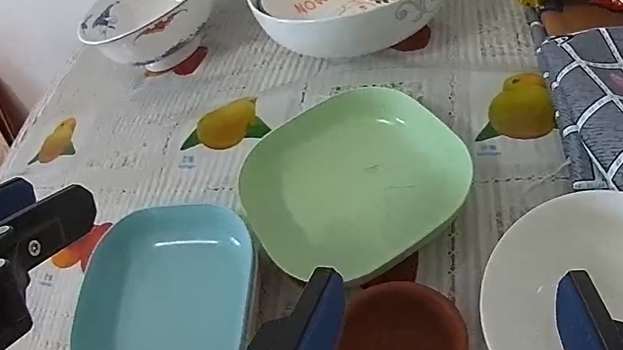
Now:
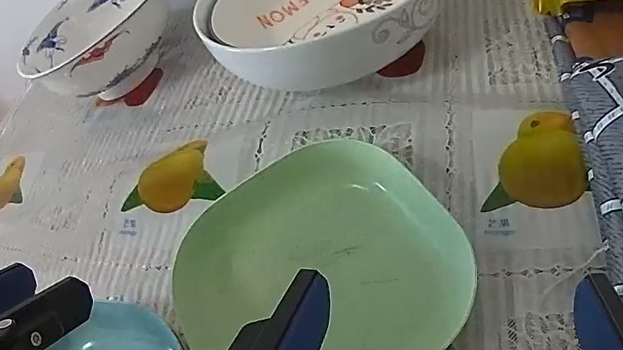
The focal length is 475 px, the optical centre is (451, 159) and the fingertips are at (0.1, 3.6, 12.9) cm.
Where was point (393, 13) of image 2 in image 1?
out of view
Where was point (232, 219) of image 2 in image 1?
[284, 146]
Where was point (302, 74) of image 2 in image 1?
[336, 43]
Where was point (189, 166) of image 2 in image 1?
[242, 113]
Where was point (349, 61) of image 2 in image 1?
[375, 34]
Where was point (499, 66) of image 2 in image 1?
[489, 43]
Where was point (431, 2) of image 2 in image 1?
out of view
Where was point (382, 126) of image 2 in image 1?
[399, 82]
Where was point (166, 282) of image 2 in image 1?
[224, 198]
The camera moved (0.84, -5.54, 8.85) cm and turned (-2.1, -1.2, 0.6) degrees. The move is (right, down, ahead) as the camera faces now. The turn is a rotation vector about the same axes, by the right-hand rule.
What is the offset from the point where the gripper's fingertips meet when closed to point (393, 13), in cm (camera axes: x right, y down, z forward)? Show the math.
Match in image 1: out of view, so can't triangulate
Depth by eye ~ 26.7 cm
Right of the camera ~ -3.4 cm
Down from the camera ~ -8.6 cm
Offset = (right, down, depth) - fingertips = (-3.4, -8.6, 26.7) - (0.1, 3.6, 12.9) = (-3.5, -12.2, 13.8) cm
Is that point where the fingertips would close? no
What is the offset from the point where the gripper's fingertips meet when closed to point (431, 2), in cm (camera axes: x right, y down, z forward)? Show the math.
Match in image 1: out of view, so can't triangulate
Depth by eye ~ 29.4 cm
Right of the camera ~ -1.3 cm
Down from the camera ~ -10.1 cm
Offset = (right, down, depth) - fingertips = (-1.3, -10.1, 29.4) - (0.1, 3.6, 12.9) = (-1.4, -13.7, 16.5) cm
Is that point where the fingertips would close? no
